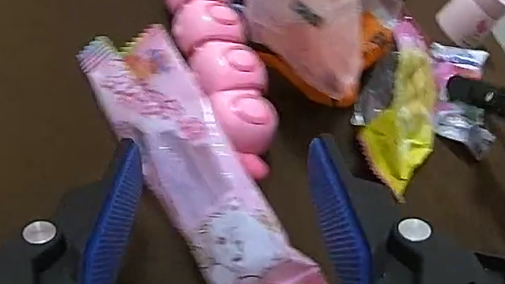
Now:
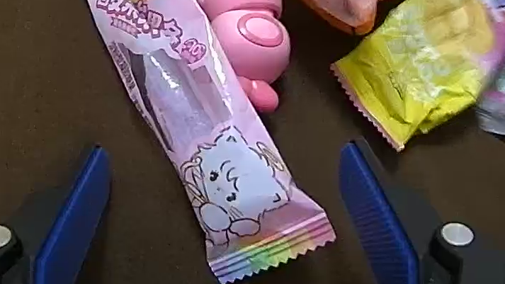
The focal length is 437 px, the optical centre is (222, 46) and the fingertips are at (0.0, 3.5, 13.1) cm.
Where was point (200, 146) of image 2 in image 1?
[207, 215]
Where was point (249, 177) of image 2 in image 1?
[252, 240]
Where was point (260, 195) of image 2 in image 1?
[262, 255]
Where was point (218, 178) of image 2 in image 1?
[225, 242]
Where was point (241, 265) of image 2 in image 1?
out of view
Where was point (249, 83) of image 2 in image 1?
[244, 157]
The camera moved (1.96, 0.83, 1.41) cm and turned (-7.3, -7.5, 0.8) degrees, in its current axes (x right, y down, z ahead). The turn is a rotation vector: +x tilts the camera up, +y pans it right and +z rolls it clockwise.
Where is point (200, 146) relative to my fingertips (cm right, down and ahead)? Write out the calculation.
In image 1: (207, 215)
Lens distortion: small
With the camera's turn undone = (207, 215) rotated by (7.3, 7.5, -0.8) degrees = (266, 154)
Parallax in x = 266 - 200 = 66 px
Pixels from centre = 266 - 222 = 44 px
Depth = (focal length * move right - pixels from centre * move ahead) / parallax = (437 * 1.96 - 44 * 1.41) / 66 = (856.52 - 62.04) / 66 = 794.48 / 66 = 12.0 cm
Right of the camera = (x - centre x) * depth / focal length = (200 - 222) * 12.0 / 437 = -0.6 cm
Down from the camera = (y - centre y) * depth / focal length = (146 - 46) * 12.0 / 437 = 2.7 cm
Offset = (right, down, depth) - fingertips = (-0.6, 2.7, 12.0) - (0.0, 3.5, 13.1) = (-0.6, -0.8, -1.1) cm
Between the fingers? yes
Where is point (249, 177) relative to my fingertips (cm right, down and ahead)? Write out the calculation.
In image 1: (252, 240)
Lens distortion: large, but it mostly cancels out here
With the camera's turn undone = (252, 240) rotated by (7.3, 7.5, -0.8) degrees = (310, 178)
Parallax in x = 310 - 249 = 61 px
Pixels from centre = 310 - 222 = 88 px
Depth = (focal length * move right - pixels from centre * move ahead) / parallax = (437 * 1.96 - 88 * 1.41) / 61 = (856.52 - 124.08) / 61 = 732.44 / 61 = 12.0 cm
Right of the camera = (x - centre x) * depth / focal length = (249 - 222) * 12.0 / 437 = 0.7 cm
Down from the camera = (y - centre y) * depth / focal length = (177 - 46) * 12.0 / 437 = 3.6 cm
Offset = (right, down, depth) - fingertips = (0.7, 3.6, 12.0) - (0.0, 3.5, 13.1) = (0.7, 0.1, -1.1) cm
Between the fingers? yes
